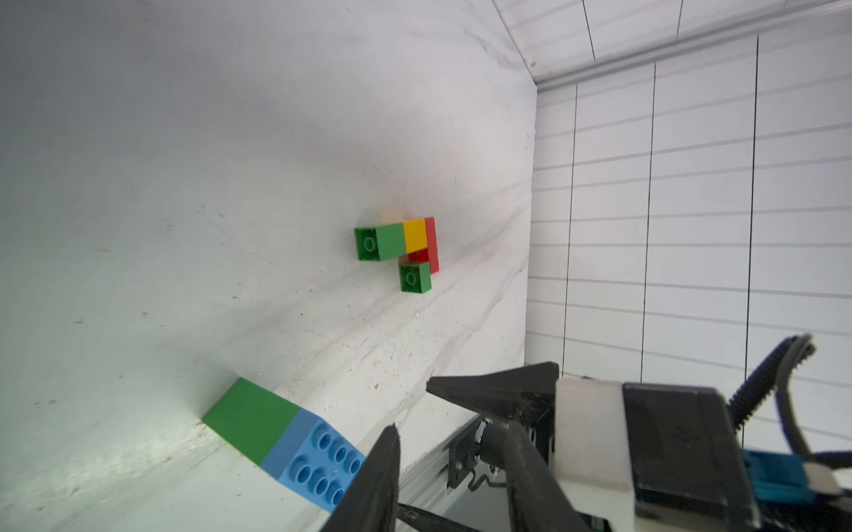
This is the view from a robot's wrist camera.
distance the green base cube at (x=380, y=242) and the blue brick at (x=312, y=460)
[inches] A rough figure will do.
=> about 7 in
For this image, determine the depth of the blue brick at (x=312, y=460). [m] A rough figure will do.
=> about 0.16 m
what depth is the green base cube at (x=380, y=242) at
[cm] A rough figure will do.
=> about 28 cm
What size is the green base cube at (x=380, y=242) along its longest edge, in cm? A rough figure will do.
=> about 5 cm
